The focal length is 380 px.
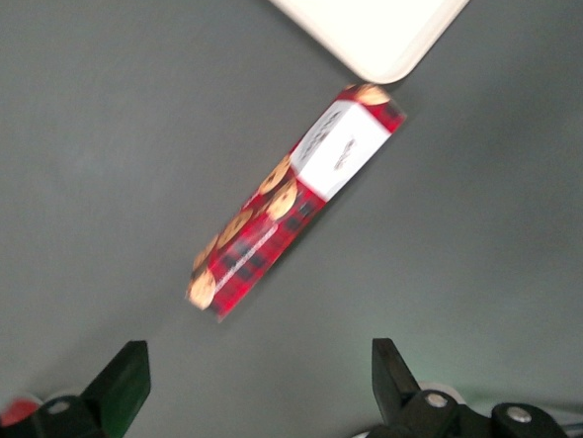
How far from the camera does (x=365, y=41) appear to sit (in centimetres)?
36.7

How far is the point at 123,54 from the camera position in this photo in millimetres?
350

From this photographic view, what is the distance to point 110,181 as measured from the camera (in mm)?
379

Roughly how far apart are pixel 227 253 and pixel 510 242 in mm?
322

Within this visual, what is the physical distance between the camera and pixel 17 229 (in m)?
0.382

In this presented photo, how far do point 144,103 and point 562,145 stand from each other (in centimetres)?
43.4

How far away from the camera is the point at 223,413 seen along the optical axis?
461 mm

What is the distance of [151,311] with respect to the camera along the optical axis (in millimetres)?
418

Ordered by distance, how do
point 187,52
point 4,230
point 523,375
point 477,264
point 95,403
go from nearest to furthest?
1. point 95,403
2. point 187,52
3. point 4,230
4. point 477,264
5. point 523,375

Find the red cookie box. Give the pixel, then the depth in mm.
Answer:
(296,199), 315 mm

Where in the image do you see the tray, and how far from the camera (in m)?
(382, 24), 0.364 m

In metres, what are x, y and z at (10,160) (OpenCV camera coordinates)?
(-0.272, -0.057, 0.364)

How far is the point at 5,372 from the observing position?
419mm

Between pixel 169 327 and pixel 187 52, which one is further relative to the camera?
pixel 169 327

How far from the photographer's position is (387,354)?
13.1cm

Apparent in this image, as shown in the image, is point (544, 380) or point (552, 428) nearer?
point (552, 428)

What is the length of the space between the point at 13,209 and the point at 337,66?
1.151 ft

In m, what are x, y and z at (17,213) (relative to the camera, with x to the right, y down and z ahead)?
(-0.275, -0.006, 0.378)

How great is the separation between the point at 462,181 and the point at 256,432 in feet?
1.264
